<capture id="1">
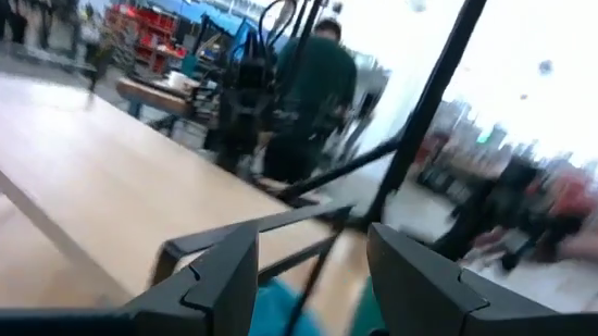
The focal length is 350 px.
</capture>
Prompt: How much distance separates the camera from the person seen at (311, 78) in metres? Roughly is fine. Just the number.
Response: 1.94

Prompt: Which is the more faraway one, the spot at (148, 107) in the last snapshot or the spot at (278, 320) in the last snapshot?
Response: spot at (148, 107) in the last snapshot

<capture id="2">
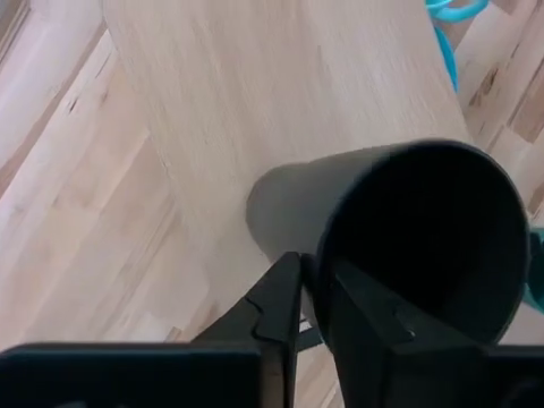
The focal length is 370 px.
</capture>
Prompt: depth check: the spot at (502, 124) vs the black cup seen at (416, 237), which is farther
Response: spot at (502, 124)

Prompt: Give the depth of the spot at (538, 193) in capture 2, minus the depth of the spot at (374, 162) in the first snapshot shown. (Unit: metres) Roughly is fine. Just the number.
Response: -0.37

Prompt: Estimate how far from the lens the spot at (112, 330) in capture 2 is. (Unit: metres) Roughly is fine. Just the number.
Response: 0.38

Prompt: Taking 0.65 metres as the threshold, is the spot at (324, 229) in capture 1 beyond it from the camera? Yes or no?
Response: No

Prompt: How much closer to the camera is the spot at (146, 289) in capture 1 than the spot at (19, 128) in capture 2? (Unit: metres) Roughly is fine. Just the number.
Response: 0.21

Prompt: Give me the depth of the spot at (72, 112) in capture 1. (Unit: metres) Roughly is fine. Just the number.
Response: 0.36

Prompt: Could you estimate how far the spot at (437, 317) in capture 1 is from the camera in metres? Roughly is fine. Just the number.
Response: 0.07

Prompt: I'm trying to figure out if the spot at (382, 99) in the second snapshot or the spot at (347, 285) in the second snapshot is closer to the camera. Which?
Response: spot at (347, 285) in the second snapshot

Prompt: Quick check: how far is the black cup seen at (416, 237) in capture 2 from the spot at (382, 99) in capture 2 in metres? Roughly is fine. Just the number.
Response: 0.12

